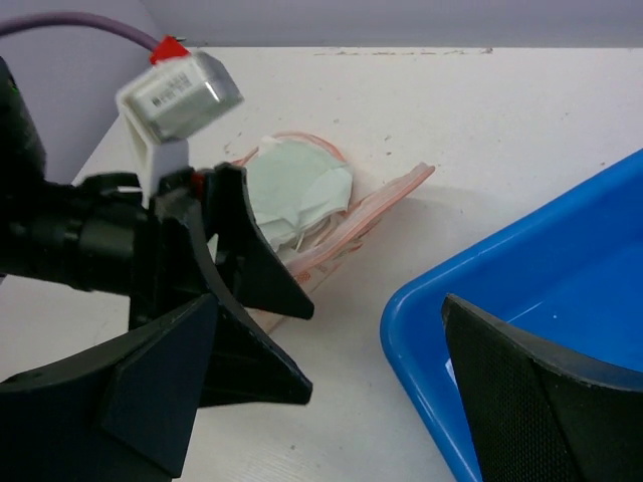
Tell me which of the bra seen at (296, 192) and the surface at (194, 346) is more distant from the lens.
the bra seen at (296, 192)
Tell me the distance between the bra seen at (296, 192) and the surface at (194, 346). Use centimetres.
36.8 centimeters
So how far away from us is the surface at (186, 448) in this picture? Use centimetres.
11.8 centimeters
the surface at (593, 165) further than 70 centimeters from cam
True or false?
false
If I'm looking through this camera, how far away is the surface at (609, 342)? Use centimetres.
35.5 centimeters
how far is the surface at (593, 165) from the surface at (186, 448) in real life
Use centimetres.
49.0 centimeters
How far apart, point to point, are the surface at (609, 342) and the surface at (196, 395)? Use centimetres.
37.6 centimeters
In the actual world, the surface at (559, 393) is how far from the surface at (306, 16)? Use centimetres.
75.0 centimeters
